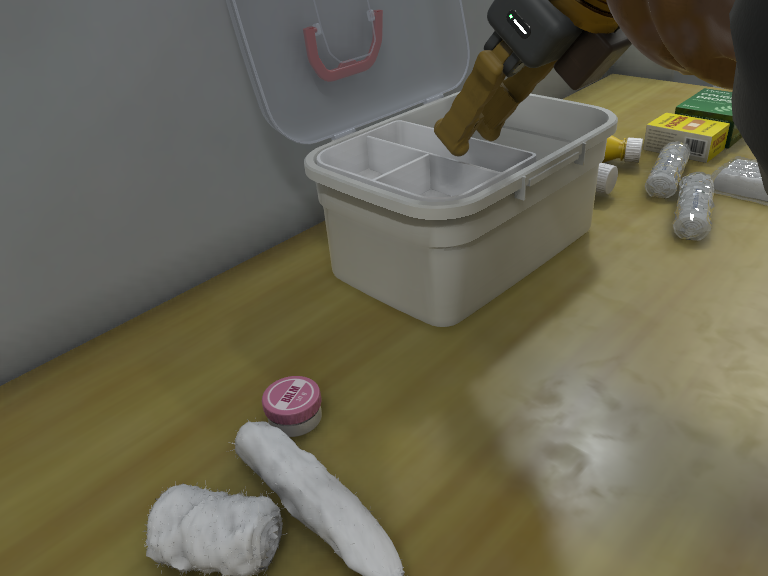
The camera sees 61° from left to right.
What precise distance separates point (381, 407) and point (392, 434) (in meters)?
0.027

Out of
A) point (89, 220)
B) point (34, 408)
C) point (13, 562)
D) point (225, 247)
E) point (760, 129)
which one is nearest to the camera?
point (760, 129)

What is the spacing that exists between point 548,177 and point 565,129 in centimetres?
13.0

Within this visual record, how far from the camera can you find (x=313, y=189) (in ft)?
2.185

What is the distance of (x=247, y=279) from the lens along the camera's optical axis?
598 mm

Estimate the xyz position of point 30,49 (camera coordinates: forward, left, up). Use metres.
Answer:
(0.435, 0.236, 0.159)

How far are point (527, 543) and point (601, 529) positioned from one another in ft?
0.136

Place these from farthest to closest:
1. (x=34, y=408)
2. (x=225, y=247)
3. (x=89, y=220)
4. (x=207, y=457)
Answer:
(x=225, y=247), (x=89, y=220), (x=34, y=408), (x=207, y=457)

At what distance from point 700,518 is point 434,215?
24.1 centimetres

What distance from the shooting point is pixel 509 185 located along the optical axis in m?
0.469

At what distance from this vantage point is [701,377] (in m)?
0.446

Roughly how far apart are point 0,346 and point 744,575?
0.502m

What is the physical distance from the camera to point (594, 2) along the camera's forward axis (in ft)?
1.189

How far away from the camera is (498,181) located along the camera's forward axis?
1.569 feet

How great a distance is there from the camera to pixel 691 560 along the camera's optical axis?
0.332 m

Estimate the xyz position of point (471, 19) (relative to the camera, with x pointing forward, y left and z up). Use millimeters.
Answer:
(762, -102, 314)

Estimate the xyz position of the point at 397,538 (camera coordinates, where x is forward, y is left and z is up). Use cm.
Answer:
(35.5, -0.7, -13.7)

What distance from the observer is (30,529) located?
37.8 cm

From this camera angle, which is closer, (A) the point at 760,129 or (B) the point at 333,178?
(A) the point at 760,129

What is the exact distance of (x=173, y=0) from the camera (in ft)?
1.625

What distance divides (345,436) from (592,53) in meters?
0.280

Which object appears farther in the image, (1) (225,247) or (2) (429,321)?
(1) (225,247)
